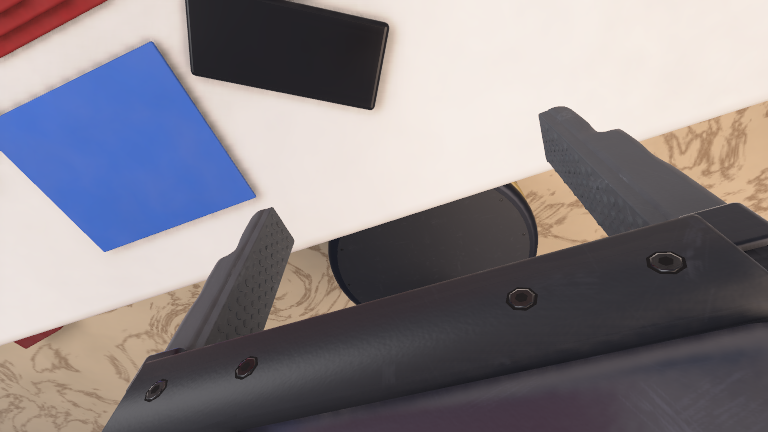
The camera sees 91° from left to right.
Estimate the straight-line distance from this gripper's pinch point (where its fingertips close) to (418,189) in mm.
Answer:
214

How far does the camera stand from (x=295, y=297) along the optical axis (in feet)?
4.90

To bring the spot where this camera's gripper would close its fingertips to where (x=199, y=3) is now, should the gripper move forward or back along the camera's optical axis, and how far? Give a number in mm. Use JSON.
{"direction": "forward", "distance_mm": 119}

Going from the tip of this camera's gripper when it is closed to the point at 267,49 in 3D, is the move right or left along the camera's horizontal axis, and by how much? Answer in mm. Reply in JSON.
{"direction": "left", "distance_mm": 97}

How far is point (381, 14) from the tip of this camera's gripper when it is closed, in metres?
0.19

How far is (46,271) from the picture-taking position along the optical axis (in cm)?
43.0

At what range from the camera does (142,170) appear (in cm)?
35.1

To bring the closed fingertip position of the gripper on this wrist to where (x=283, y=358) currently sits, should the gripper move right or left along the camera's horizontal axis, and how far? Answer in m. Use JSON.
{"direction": "left", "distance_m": 0.026}

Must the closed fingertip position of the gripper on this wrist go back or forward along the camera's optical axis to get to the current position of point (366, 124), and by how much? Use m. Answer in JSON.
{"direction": "forward", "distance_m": 0.176}

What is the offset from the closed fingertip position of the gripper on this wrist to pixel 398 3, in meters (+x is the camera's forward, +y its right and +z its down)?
(0.125, 0.003, -0.144)

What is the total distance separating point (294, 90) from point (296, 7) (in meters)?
0.06

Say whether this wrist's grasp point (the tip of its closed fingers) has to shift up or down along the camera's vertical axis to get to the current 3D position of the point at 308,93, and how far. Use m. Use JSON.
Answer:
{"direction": "up", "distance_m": 0.087}

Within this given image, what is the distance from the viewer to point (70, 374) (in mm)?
1787

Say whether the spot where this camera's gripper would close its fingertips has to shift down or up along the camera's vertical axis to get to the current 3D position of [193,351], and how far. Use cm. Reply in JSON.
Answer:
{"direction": "down", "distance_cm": 4.2}

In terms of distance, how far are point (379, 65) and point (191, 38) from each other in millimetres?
144

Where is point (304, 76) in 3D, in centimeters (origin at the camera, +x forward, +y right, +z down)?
(30.2, -6.3, -11.1)

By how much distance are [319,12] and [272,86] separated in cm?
6.8

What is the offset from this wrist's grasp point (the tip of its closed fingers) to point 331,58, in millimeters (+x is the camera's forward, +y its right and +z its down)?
(139, -49, -109)

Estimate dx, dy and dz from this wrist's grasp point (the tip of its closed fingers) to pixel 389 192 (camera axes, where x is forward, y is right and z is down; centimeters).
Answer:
(21.4, -0.3, -1.0)

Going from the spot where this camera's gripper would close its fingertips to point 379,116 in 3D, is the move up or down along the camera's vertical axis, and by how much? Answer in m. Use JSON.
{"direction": "up", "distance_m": 0.073}
